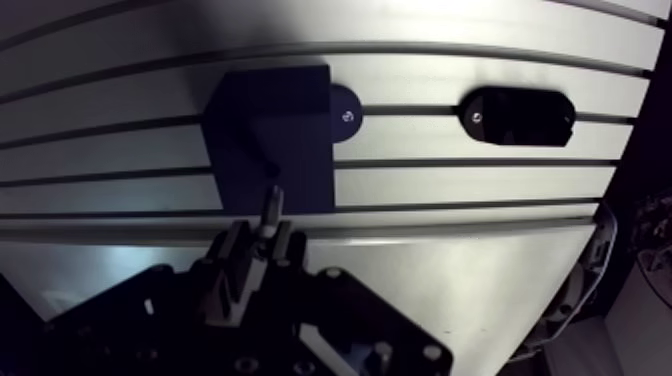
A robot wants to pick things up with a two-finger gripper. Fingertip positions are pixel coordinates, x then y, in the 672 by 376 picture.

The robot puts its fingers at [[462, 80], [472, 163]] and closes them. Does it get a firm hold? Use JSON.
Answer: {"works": false, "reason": "slips"}

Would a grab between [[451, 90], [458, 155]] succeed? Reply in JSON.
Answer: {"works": false, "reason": "slips"}

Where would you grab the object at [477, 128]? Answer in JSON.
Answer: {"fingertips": [[520, 148], [522, 71]]}

